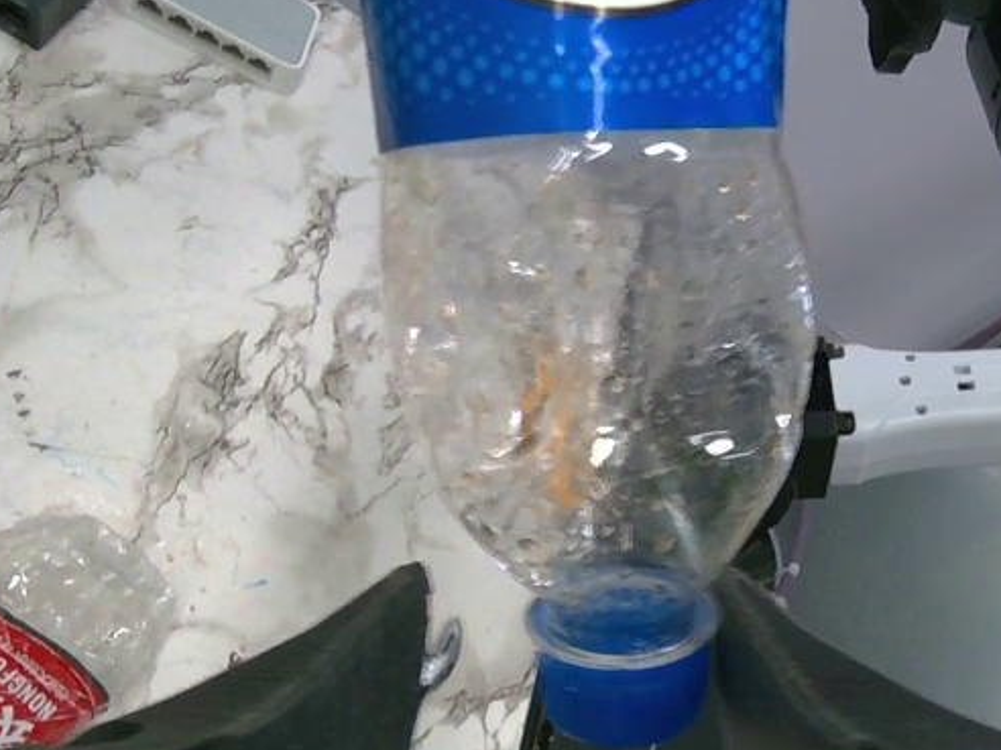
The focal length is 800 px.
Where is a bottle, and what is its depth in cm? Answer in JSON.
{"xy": [599, 307], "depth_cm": 9.2}
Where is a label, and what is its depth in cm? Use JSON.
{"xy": [470, 64], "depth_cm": 8.6}
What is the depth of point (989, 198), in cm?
62.4
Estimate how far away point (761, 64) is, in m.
0.094
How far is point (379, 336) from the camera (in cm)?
45.4
